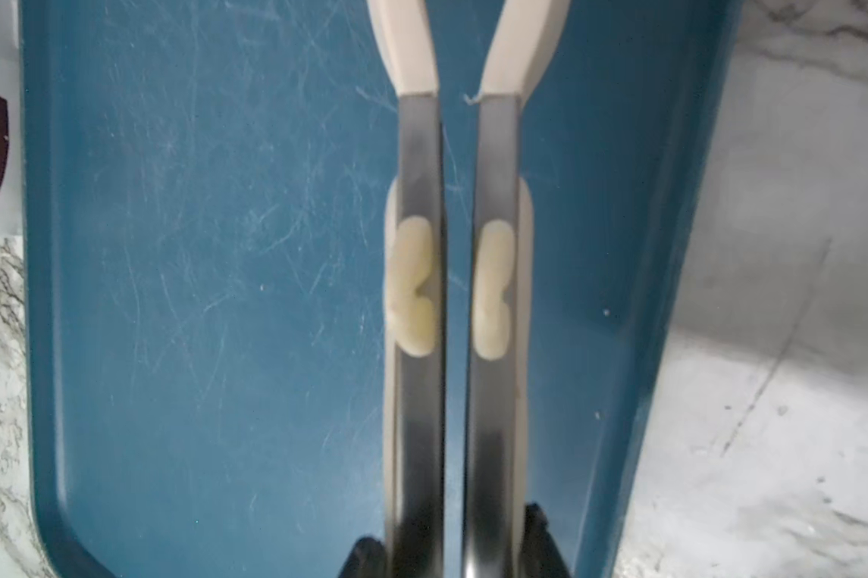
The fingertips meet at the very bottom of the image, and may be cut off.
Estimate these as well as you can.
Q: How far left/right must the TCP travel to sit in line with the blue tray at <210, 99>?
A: Left: 8.6 centimeters.
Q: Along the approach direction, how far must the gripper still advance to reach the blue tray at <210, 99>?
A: 12.6 centimeters.
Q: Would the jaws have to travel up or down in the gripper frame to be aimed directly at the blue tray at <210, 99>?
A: Up.
